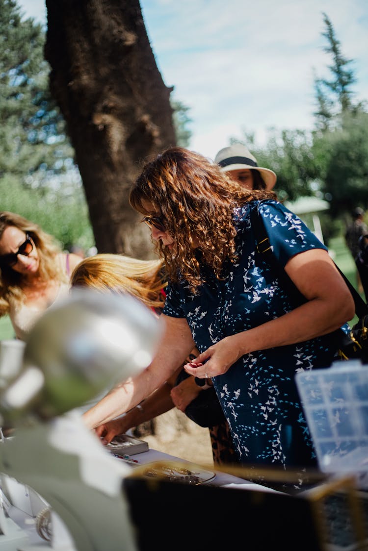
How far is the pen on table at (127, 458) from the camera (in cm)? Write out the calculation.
Edge pixels: (116, 454), (137, 463)
True size: about 7.4 cm
Size in the image = sqrt((137 - 116)^2 + (463 - 454)^2) = 23 px
Focal length: about 550 px
Depth = focal length * true size / size in the image = 550 * 7.4 / 23 = 177.0 cm
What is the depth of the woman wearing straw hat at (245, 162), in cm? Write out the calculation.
Edge pixels: (220, 150), (274, 186)
True size: about 36.7 cm
Size in the image = sqrt((274 - 220)^2 + (186 - 150)^2) = 65 px
Depth = focal length * true size / size in the image = 550 * 36.7 / 65 = 310.5 cm
